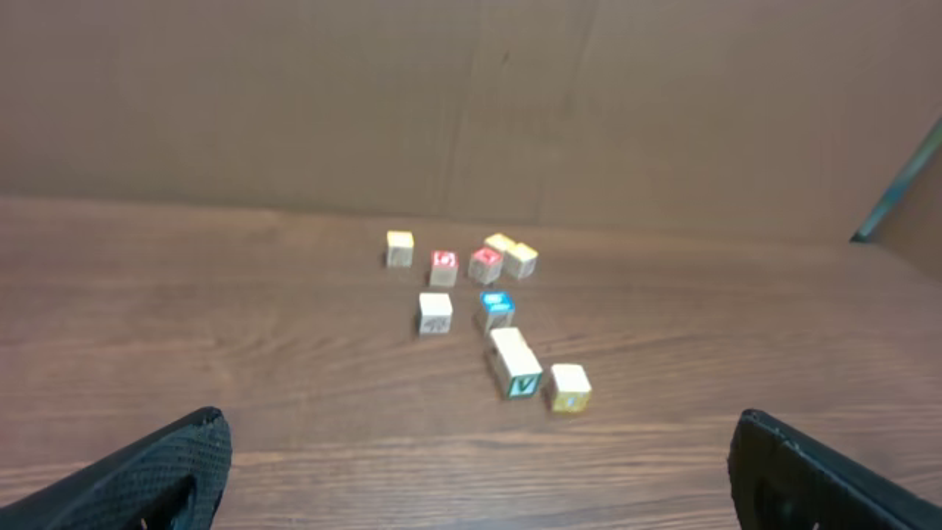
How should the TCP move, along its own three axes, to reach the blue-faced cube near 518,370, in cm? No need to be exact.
Right 4 cm, down 20 cm and forward 27 cm
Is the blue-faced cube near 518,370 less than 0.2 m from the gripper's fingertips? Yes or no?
No
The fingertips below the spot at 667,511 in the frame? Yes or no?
No
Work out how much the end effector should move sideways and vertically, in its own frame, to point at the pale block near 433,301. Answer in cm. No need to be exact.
Left 4 cm and down 17 cm
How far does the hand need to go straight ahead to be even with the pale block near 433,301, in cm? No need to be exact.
34 cm
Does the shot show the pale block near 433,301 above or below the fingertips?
Above
